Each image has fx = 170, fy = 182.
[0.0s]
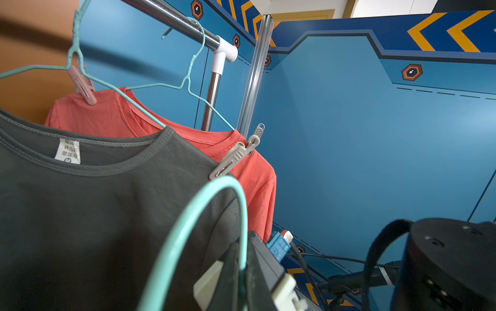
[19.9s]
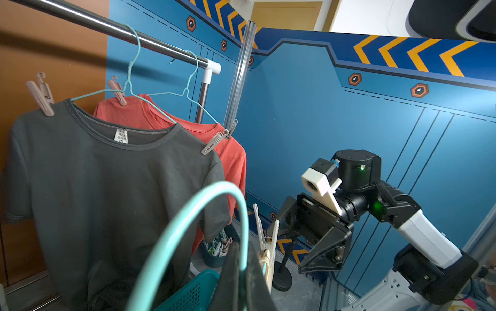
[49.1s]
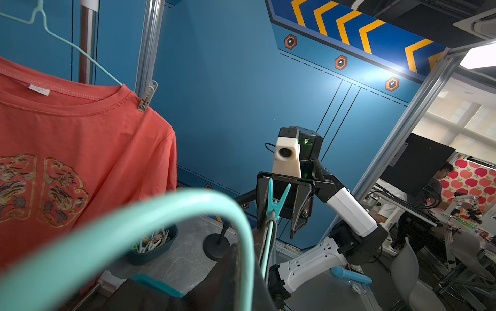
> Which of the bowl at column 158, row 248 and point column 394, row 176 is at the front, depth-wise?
bowl at column 158, row 248
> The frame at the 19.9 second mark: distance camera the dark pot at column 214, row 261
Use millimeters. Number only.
666
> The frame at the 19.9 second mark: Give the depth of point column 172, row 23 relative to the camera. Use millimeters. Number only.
576
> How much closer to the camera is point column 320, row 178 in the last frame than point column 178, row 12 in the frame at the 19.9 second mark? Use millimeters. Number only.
200
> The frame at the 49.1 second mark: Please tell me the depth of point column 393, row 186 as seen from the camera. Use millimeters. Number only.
809
